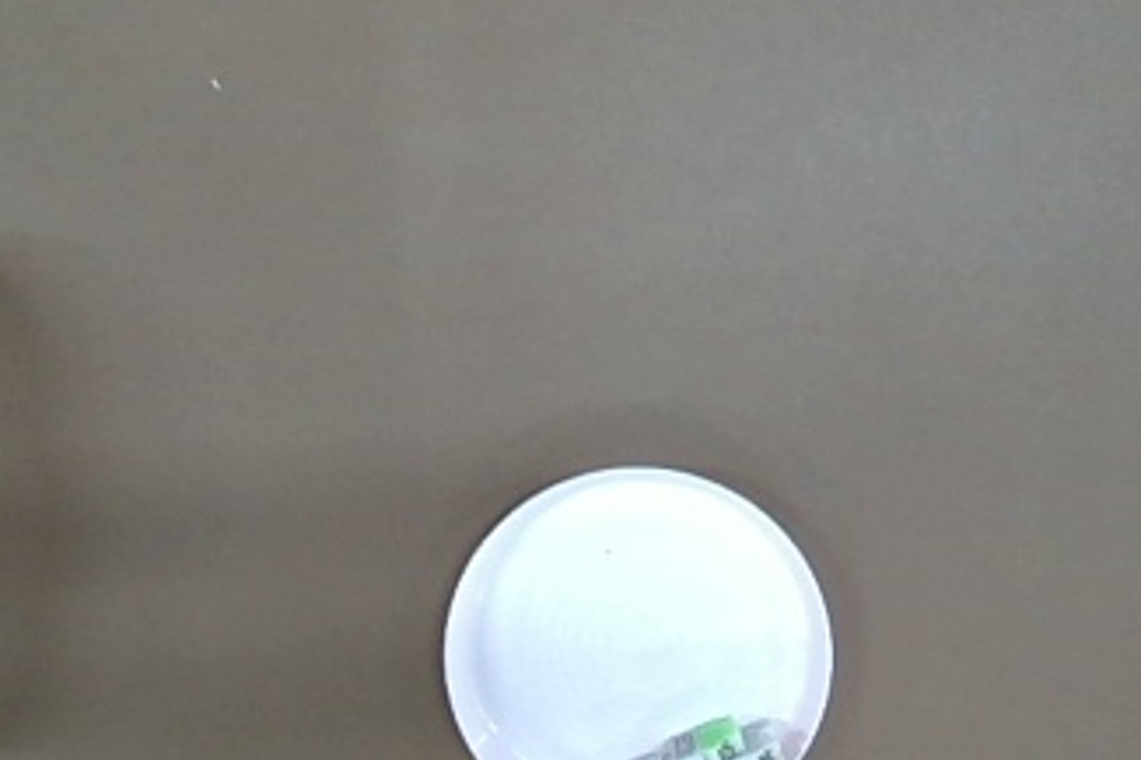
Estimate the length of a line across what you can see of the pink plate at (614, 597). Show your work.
Real size ≈ 18.6 cm
Edges: (442, 656), (831, 656)
Size in the image = 831 − 442 = 389 px
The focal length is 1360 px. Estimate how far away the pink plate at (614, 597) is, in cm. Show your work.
Distance from the camera = focal length × real size / size in the image = 1360 × 18.6 / 389 = 65.0 cm
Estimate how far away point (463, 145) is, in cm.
63.5
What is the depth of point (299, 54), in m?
0.632
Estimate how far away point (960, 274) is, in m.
0.635
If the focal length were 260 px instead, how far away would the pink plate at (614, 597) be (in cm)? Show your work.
Distance from the camera = focal length × real size / size in the image = 260 × 18.6 / 389 = 12.4 cm
